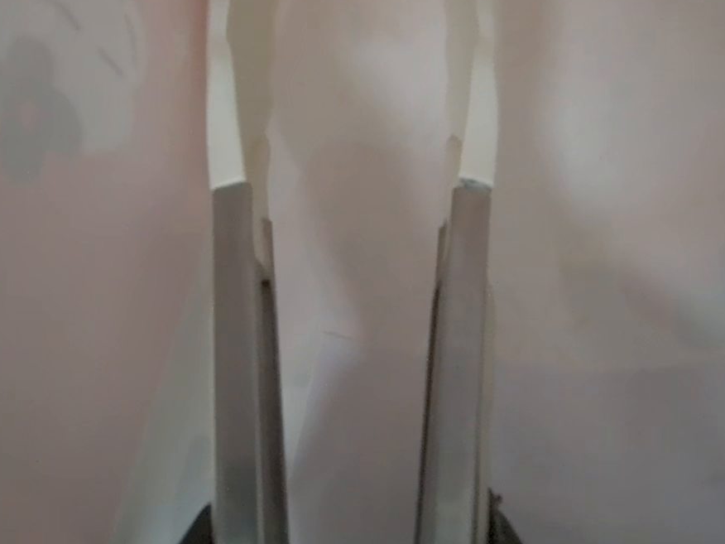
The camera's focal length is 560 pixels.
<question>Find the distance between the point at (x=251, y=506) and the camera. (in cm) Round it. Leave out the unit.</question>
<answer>8</answer>
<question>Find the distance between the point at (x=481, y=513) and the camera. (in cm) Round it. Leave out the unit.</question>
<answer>9</answer>
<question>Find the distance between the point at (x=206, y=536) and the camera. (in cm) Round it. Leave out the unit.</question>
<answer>8</answer>
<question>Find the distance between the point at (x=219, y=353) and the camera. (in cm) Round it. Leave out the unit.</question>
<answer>9</answer>
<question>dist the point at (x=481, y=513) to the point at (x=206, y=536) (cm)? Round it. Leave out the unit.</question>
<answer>4</answer>
